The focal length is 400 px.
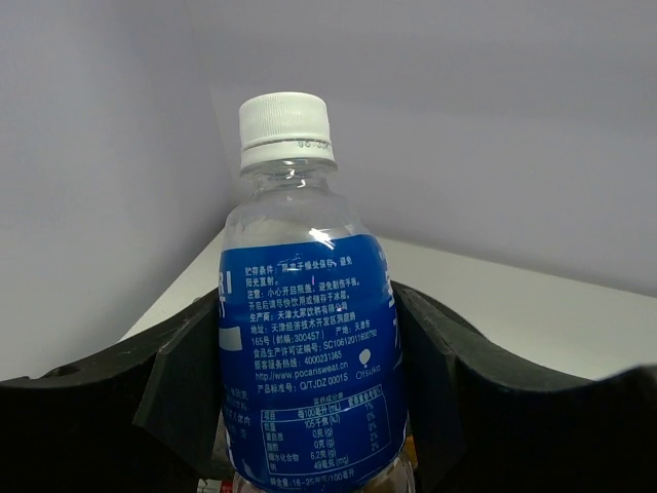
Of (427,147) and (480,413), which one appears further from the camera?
(427,147)

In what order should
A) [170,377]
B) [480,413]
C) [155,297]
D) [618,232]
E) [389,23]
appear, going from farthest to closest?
[155,297]
[618,232]
[389,23]
[170,377]
[480,413]

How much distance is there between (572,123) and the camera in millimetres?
434

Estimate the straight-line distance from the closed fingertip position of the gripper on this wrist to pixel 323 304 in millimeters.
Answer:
49

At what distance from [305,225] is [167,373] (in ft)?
0.159

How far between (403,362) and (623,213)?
47.5 centimetres

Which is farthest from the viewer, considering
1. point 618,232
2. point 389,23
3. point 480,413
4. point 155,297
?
point 155,297

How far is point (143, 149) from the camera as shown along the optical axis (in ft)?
1.727

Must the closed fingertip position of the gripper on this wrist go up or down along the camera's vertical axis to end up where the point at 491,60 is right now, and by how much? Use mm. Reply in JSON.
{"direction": "up", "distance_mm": 222}

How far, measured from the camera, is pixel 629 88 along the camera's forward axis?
1.293ft

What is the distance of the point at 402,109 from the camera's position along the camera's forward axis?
0.500 metres

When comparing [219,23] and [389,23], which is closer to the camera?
[389,23]

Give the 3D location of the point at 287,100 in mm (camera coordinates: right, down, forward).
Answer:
(-12, -43, 114)

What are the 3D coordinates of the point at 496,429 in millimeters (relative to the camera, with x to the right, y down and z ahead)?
(25, 27, 60)

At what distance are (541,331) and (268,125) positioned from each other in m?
0.489

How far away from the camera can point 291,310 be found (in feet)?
0.326

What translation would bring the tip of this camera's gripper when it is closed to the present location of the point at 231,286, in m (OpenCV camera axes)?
(-0.021, -0.007, -0.043)

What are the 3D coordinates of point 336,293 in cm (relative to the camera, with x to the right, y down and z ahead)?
(0.1, 1.0, 10.2)

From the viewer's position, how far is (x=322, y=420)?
98 mm

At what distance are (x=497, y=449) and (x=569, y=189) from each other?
1.654 ft

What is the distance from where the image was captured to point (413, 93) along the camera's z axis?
0.483 m

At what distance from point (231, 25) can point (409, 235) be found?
1.252ft

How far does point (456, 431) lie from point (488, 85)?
1.481 ft

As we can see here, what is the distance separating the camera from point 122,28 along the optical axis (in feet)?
1.505

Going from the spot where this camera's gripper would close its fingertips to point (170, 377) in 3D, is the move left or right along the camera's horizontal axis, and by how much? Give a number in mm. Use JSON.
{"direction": "left", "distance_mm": 30}

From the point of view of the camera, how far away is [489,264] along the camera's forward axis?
1.914 ft

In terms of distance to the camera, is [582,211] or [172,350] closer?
[172,350]
